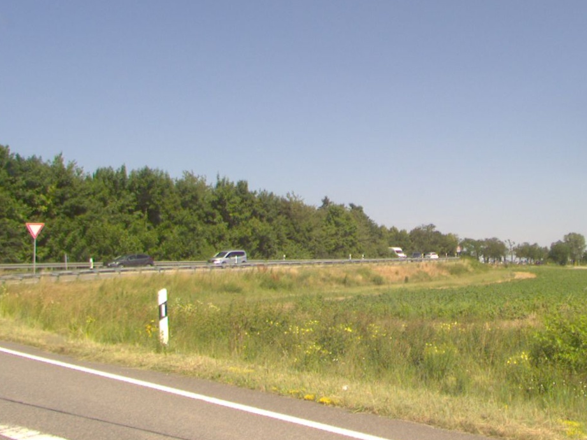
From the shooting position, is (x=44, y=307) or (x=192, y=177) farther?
(x=192, y=177)

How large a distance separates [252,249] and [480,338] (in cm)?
6533

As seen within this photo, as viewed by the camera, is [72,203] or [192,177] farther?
[192,177]

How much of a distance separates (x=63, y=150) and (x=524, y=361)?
60534 millimetres

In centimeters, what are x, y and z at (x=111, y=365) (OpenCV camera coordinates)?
(-255, 199, 920)

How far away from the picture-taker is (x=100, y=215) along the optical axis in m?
60.4

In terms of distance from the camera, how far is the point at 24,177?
58.8 metres

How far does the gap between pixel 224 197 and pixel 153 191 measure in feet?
28.3

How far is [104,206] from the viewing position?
6249cm

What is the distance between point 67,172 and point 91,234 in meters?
6.00

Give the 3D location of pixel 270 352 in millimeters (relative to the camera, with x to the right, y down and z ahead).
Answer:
(-366, 2164, 10627)

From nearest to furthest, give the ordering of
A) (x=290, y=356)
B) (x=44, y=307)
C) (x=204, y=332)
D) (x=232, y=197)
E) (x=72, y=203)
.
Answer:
1. (x=290, y=356)
2. (x=204, y=332)
3. (x=44, y=307)
4. (x=72, y=203)
5. (x=232, y=197)

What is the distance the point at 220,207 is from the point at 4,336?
61551 mm

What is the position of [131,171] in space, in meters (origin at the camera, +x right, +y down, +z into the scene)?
(-16.56, -4.78, 68.00)

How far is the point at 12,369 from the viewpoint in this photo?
8.73 meters

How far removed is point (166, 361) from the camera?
9.14 metres

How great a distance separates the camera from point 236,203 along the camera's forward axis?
74.8 meters

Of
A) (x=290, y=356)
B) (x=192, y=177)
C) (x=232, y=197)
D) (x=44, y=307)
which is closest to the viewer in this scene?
(x=290, y=356)

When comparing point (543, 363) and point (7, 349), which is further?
point (7, 349)

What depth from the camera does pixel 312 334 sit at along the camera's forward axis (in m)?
12.5

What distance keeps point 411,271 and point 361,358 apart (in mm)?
66930

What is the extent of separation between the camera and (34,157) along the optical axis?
59.7 meters

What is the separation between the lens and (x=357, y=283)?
61.6 m
